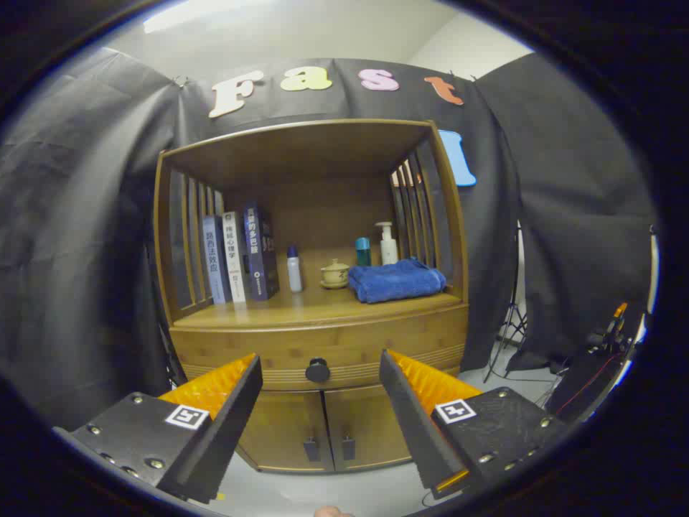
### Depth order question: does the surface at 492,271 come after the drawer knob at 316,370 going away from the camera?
yes

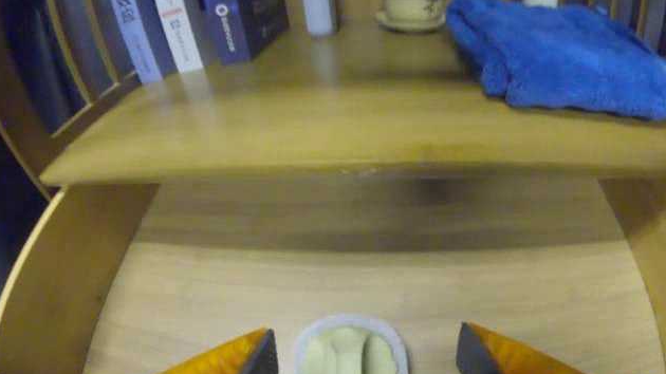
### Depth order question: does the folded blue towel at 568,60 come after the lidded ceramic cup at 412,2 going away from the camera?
no

